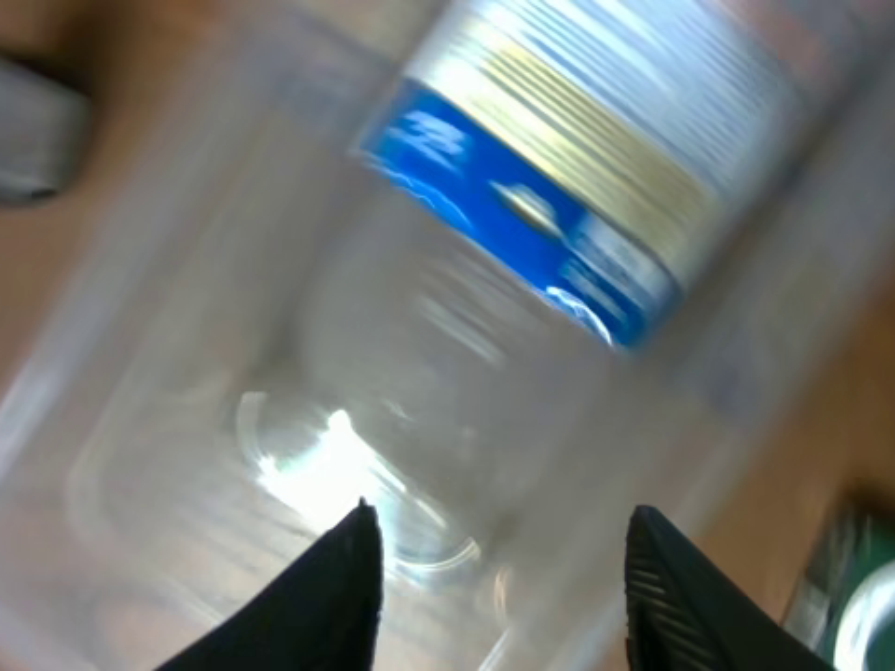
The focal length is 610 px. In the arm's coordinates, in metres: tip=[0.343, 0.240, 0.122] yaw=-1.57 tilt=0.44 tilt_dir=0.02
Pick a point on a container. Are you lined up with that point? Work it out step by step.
Container: at (129, 511)
Spot straight below the gripper: (509, 429)
Error right in the image: about -0.146 m
Error up in the image: about -0.033 m
Image right, in the arm's axes = (cos(yaw), sin(yaw)) = (cos(-1.57), sin(-1.57)) = (0.001, -1.000)
Image up, in the arm's axes = (-sin(yaw), cos(yaw)) = (1.000, 0.001)
Move = error right * image right + error up * image up = -0.146 * (0.001, -1.000) + (-0.033) * (1.000, 0.001) = (-0.033, 0.146) m
Target = tip + move = (0.343, 0.240) + (-0.033, 0.146) = (0.310, 0.386) m
Length of the move = sqrt((-0.033)^2 + 0.146^2) = 0.150 m
Lined up (within 0.02 m)? 0.150 >= 0.02, so no
